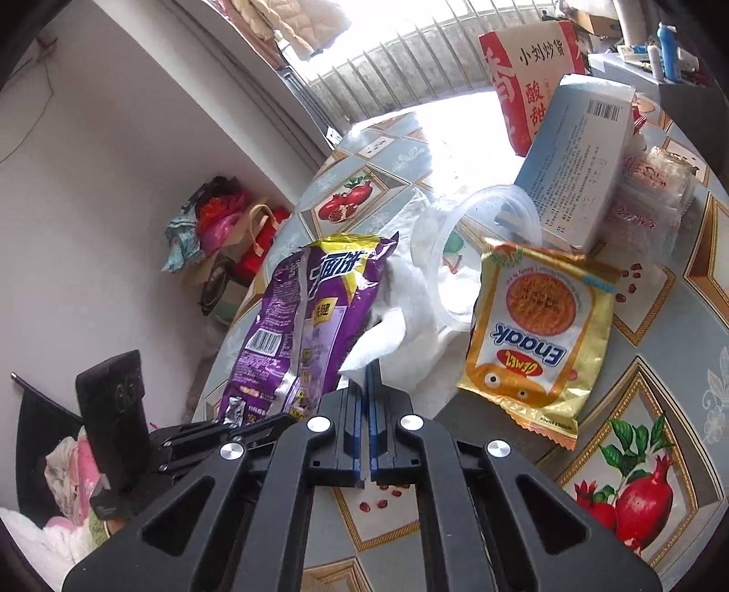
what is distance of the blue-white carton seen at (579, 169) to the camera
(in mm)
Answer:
The blue-white carton seen at (579, 169) has a depth from the camera of 127 millimeters.
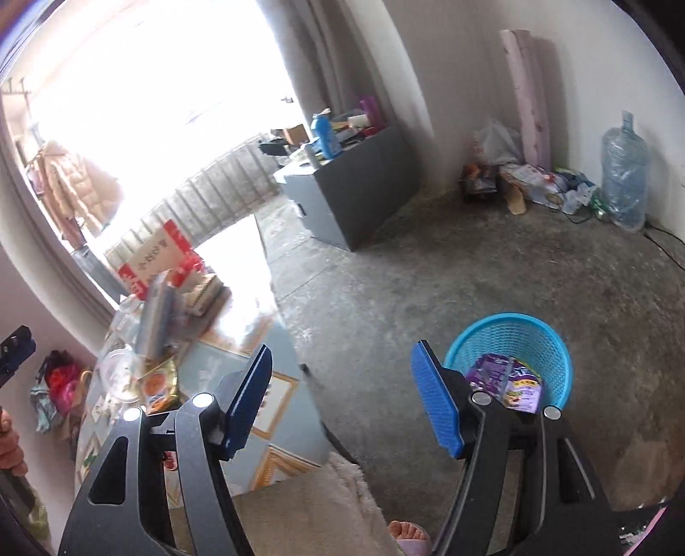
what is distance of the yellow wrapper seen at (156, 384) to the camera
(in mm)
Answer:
The yellow wrapper seen at (156, 384) has a depth from the camera of 296 millimeters.
